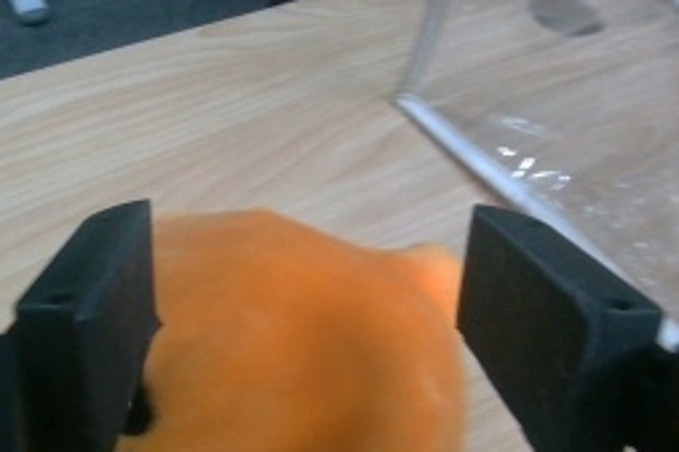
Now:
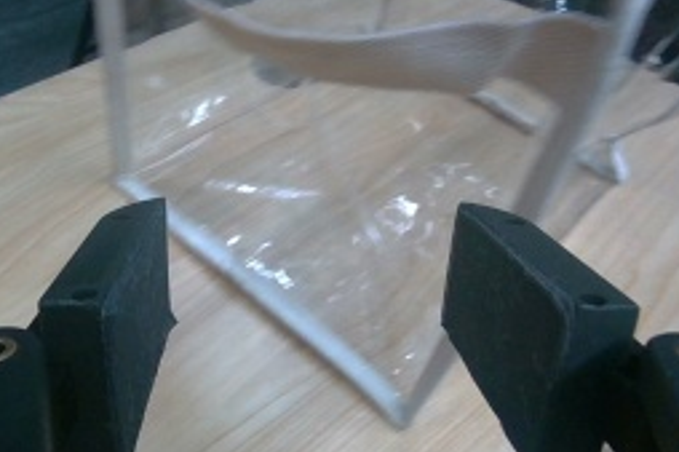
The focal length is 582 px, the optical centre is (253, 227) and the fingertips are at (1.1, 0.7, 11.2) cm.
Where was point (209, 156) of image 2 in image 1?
[493, 90]
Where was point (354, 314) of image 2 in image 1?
[668, 261]
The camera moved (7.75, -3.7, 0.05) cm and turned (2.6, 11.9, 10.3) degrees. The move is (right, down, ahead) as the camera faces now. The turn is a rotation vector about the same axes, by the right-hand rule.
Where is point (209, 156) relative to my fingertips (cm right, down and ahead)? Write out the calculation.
In image 1: (493, 90)
Lens distortion: small
With the camera's turn undone = (493, 90) rotated by (-2.6, -11.9, -10.3) degrees = (336, 97)
Disparity in x = 336 - 209 = 127 px
Pixels from centre = 336 - 253 = 83 px
Depth = (focal length * move right - pixels from centre * move ahead) / disparity = (582 * 7.75 - 83 * 0.05) / 127 = (4510.5 - 4.15) / 127 = 4506.35 / 127 = 35.5 cm
Right of the camera = (x - centre x) * depth / focal length = (209 - 253) * 35.5 / 582 = -2.7 cm
Down from the camera = (y - centre y) * depth / focal length = (156 - 227) * 35.5 / 582 = -4.3 cm
From the fingertips = (right, down, depth) - fingertips = (-2.7, -4.3, 35.5) - (1.1, 0.7, 11.2) = (-3.8, -5.0, 24.3) cm
Would the fingertips close on that exact spot? no
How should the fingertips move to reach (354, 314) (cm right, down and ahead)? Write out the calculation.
In image 1: (668, 261)
Lens distortion: small
With the camera's turn undone = (668, 261) rotated by (-2.6, -11.9, -10.3) degrees = (510, 226)
Disparity in x = 510 - 354 = 156 px
Pixels from centre = 510 - 253 = 257 px
Depth = (focal length * move right - pixels from centre * move ahead) / disparity = (582 * 7.75 - 257 * 0.05) / 156 = (4510.5 - 12.85) / 156 = 4497.65 / 156 = 28.8 cm
Right of the camera = (x - centre x) * depth / focal length = (354 - 253) * 28.8 / 582 = 5.0 cm
Down from the camera = (y - centre y) * depth / focal length = (314 - 227) * 28.8 / 582 = 4.3 cm
From the fingertips = (right, down, depth) - fingertips = (5.0, 4.3, 28.8) - (1.1, 0.7, 11.2) = (3.9, 3.6, 17.6) cm
Would the fingertips close on that exact spot? no
